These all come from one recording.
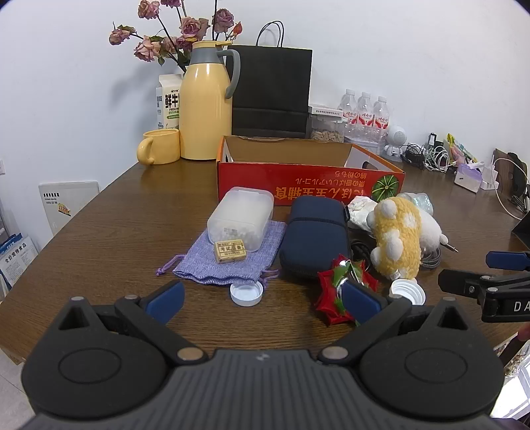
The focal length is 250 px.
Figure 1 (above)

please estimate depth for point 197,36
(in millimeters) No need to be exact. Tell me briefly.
Measured from the camera, point 197,36 is 495 millimetres away.
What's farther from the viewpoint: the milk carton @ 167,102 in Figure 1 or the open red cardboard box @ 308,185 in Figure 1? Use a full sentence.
Of the milk carton @ 167,102 in Figure 1 and the open red cardboard box @ 308,185 in Figure 1, the one farther from the camera is the milk carton.
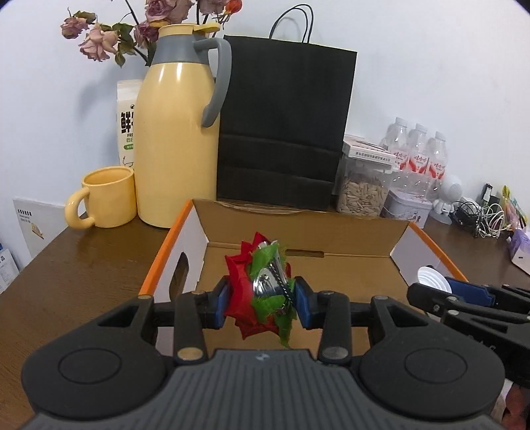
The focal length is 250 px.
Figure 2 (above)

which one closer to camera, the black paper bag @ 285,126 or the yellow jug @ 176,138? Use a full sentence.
Out of the black paper bag @ 285,126 and the yellow jug @ 176,138, closest to the camera is the yellow jug.
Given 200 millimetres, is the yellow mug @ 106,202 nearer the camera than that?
No
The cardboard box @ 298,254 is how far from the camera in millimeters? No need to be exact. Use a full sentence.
The camera is separated from the cardboard box @ 298,254 by 347 millimetres.
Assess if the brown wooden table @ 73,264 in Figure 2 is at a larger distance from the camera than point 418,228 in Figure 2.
No
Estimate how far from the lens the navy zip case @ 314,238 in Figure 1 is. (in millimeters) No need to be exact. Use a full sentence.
The photo places the navy zip case @ 314,238 in Figure 1 at a depth of 248 millimetres.
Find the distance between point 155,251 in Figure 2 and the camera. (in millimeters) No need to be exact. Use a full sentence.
From where the picture was taken, point 155,251 in Figure 2 is about 319 millimetres away.
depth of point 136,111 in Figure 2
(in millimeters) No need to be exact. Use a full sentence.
As far as I can tell, point 136,111 in Figure 2 is 302 millimetres from the camera.
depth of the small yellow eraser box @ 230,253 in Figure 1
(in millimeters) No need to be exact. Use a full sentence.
The camera depth at the small yellow eraser box @ 230,253 in Figure 1 is 257 millimetres.
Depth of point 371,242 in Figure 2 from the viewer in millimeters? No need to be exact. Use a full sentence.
Point 371,242 in Figure 2 lies at roughly 354 millimetres from the camera.
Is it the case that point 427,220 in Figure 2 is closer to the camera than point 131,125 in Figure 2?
No
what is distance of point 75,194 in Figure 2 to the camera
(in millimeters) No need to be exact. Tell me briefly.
Point 75,194 in Figure 2 sits 289 millimetres from the camera.
